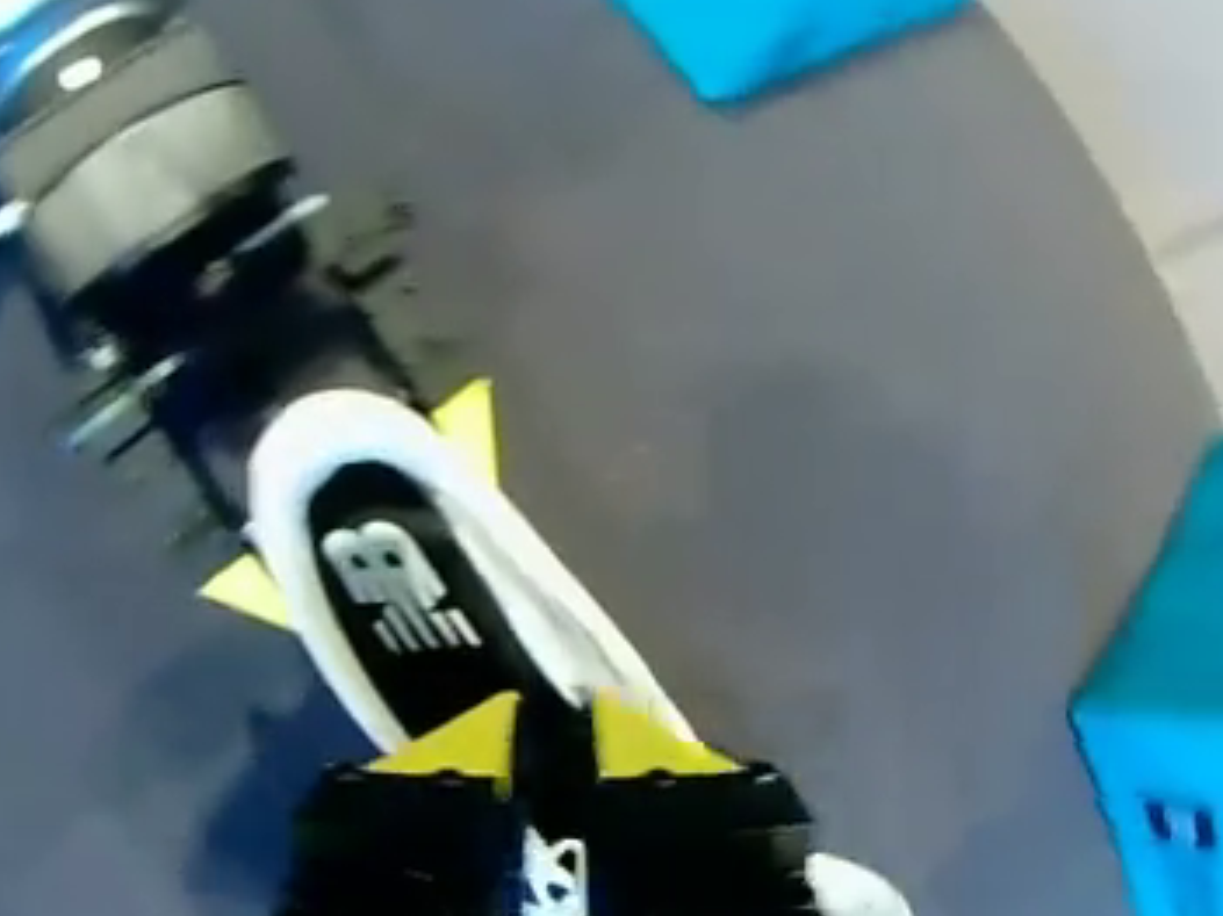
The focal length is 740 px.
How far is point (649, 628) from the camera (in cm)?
29.8
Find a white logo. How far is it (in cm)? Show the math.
Position in the image: (381, 565)
Opposite edges: (358, 528), (434, 649)
Size in the image = sqrt((434 - 358)^2 + (649 - 528)^2) = 143 px
Real size ≈ 4.8 cm
Depth = focal length * real size / size in the image = 740 * 4.8 / 143 = 24.8 cm
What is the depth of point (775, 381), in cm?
33.2
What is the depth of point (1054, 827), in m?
0.334
